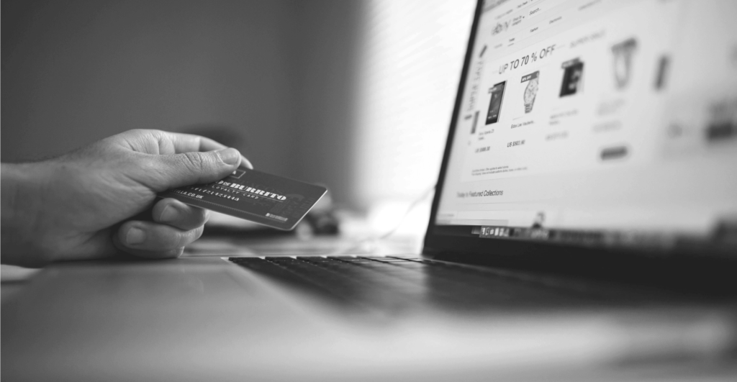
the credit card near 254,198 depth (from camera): 39.2 centimetres
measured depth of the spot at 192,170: 39.8 centimetres
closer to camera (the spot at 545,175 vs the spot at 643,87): The spot at 643,87
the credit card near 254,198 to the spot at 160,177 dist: 5.8 centimetres
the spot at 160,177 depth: 39.0 centimetres
